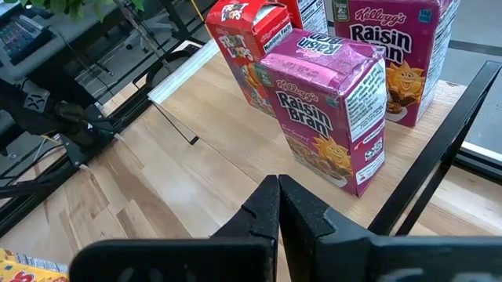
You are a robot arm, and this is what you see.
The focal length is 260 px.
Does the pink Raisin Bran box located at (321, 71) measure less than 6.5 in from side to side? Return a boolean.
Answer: True
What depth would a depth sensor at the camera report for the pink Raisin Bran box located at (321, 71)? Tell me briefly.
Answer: Around 5.5 in.
